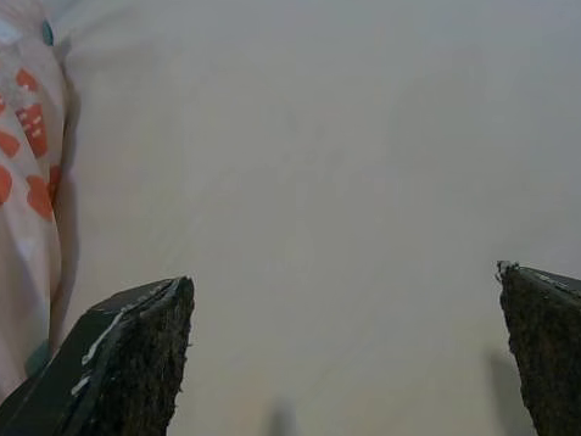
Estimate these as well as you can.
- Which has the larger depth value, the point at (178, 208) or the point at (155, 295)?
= point at (178, 208)
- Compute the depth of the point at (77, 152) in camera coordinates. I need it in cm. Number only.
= 40
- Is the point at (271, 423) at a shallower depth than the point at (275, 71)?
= yes
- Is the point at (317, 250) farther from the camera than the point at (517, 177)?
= yes
